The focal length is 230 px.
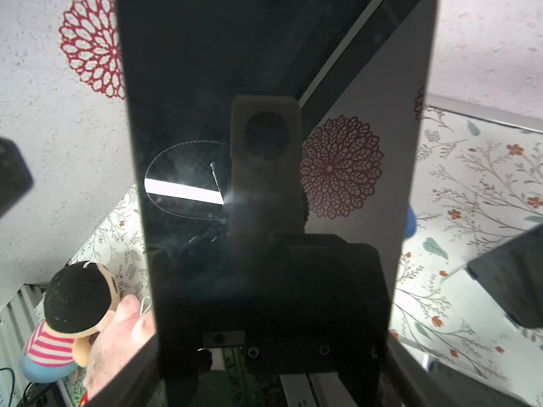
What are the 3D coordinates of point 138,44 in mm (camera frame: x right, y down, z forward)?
(-32, -36, 54)

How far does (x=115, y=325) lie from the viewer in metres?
0.322

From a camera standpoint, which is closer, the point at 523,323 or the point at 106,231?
the point at 523,323

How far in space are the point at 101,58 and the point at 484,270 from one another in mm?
693

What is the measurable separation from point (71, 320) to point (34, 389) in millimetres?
156

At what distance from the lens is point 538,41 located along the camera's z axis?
0.927 feet

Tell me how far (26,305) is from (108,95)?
0.454 meters

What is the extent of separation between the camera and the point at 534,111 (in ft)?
1.106

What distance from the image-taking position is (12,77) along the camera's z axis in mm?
377

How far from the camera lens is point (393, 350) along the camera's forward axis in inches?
3.14

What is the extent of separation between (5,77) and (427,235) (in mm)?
693

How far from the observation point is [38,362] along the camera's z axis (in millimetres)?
347

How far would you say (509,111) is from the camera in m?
0.353

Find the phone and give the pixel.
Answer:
(274, 176)

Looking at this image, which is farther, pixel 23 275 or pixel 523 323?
pixel 23 275

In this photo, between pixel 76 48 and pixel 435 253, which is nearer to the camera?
pixel 435 253

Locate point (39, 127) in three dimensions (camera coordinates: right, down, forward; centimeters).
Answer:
(-43.5, -13.5, 42.7)

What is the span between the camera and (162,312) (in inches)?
2.75
